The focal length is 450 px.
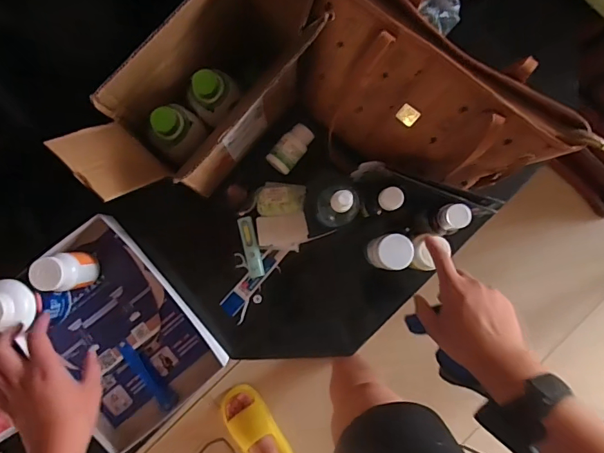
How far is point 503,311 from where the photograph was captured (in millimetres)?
450

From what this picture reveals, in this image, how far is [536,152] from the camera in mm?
514

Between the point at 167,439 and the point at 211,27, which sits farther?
the point at 167,439

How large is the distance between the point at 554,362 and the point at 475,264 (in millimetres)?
414

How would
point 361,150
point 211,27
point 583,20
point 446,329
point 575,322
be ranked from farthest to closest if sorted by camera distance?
point 575,322
point 583,20
point 361,150
point 211,27
point 446,329

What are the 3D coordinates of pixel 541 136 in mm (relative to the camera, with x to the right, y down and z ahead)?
(263, -99, 493)

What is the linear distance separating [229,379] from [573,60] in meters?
1.072

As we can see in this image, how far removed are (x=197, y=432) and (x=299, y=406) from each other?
277 mm

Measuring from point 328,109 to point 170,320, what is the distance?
0.379 metres

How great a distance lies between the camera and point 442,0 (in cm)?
65.5

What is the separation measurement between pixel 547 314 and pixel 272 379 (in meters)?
0.761

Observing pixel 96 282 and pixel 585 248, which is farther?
pixel 585 248

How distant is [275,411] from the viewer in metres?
1.195

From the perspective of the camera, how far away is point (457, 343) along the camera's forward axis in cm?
44.9

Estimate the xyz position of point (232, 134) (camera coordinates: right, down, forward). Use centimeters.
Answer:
(-8.8, -11.6, 56.9)

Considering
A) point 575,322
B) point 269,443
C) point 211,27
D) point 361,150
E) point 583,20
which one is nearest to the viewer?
point 211,27

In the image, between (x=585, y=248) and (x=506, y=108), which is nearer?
(x=506, y=108)

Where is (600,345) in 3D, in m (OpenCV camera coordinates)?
(0.834, 0.332, 1.256)

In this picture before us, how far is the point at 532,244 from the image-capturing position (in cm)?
114.4

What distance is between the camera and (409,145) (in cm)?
58.9

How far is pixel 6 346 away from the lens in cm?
44.4

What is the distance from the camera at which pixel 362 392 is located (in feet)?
2.394

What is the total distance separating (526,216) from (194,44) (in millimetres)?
915
